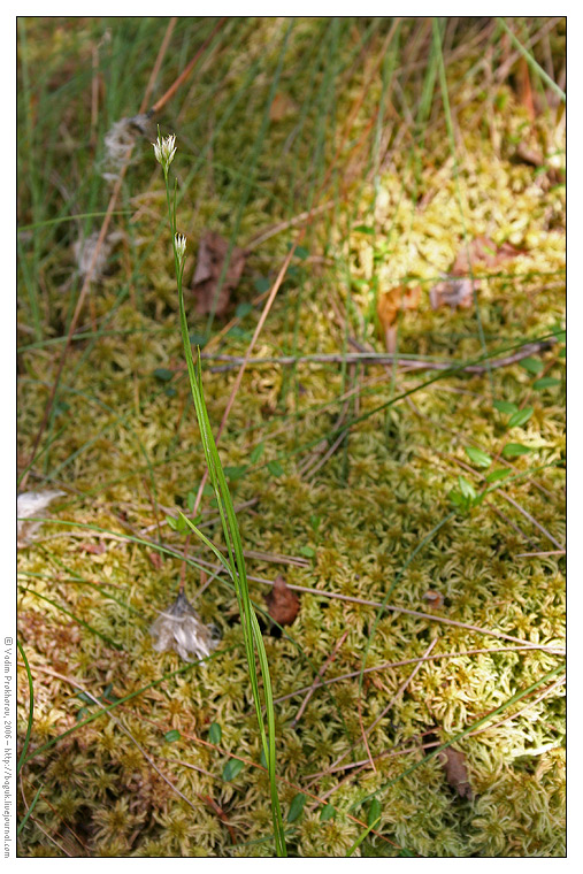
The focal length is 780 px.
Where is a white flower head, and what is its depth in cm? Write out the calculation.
Pixel: (182, 631)
Endpoints: (160, 613), (209, 653)
Apparent span = √((209 − 160)² + (653 − 613)²) = 63 px
Real span ≈ 2.8 cm
Depth = focal length × real span / apparent span = 780 × 2.8 / 63 = 34.7 cm
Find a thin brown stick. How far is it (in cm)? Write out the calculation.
Pixel: (380, 361)
Endpoints: (204, 358), (552, 344)
Apparent span = √((552 − 204)² + (358 − 344)²) = 348 px
Real span ≈ 19.0 cm
Depth = focal length × real span / apparent span = 780 × 19.0 / 348 = 42.6 cm
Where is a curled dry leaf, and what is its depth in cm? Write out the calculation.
Pixel: (463, 269)
Endpoints: (432, 307), (508, 243)
Apparent span = √((508 − 432)² + (307 − 243)²) = 99 px
Real span ≈ 5.7 cm
Depth = focal length × real span / apparent span = 780 × 5.7 / 99 = 44.9 cm
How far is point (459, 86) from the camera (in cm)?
48.0
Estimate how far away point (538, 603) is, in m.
0.35
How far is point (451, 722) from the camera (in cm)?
33.0
